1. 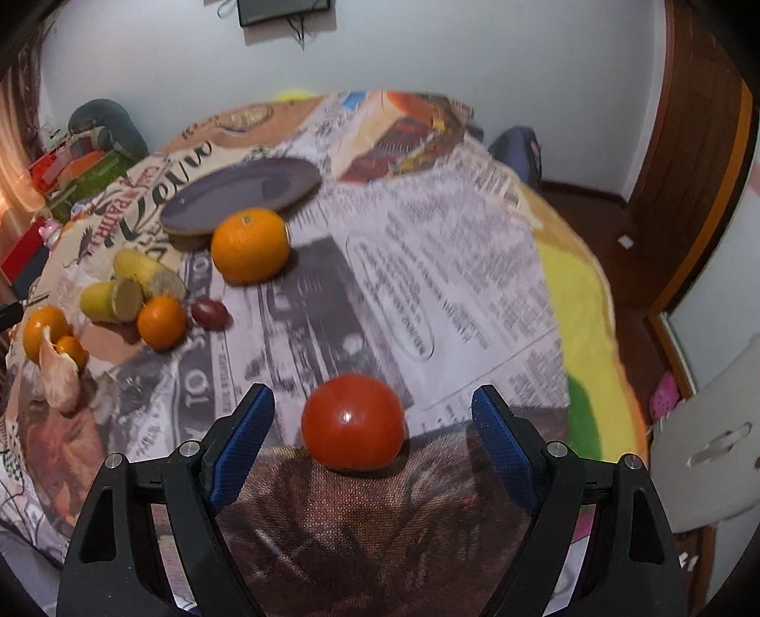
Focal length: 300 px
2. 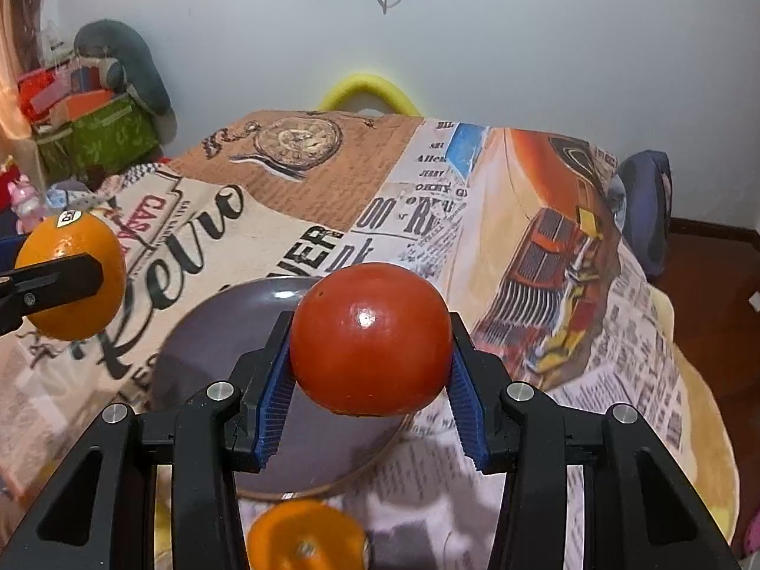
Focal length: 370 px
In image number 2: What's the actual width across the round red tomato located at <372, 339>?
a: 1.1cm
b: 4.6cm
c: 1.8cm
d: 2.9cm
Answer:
b: 4.6cm
